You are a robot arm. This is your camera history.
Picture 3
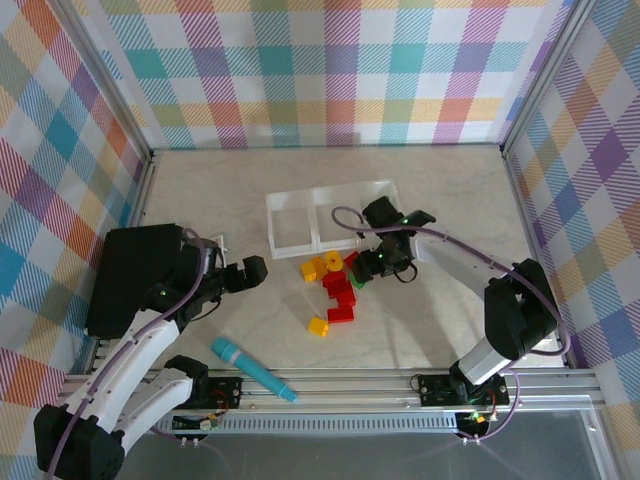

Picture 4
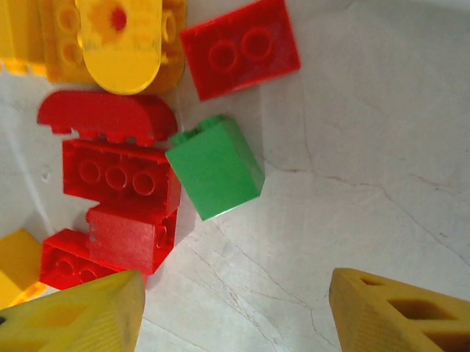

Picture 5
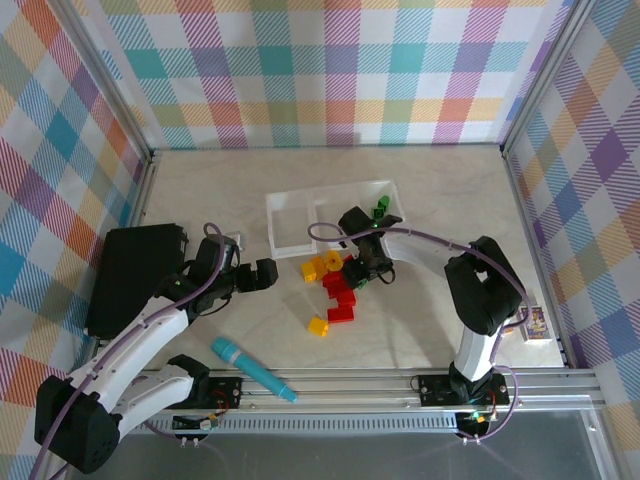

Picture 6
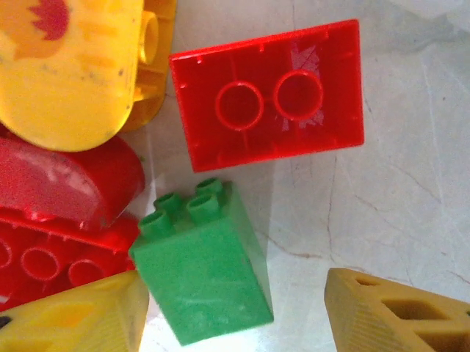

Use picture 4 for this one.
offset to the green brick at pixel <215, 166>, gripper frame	Left by 9 millimeters, up by 18 millimeters and forward by 52 millimeters
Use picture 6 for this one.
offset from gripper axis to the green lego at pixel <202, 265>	Left by 10 millimeters and up by 14 millimeters
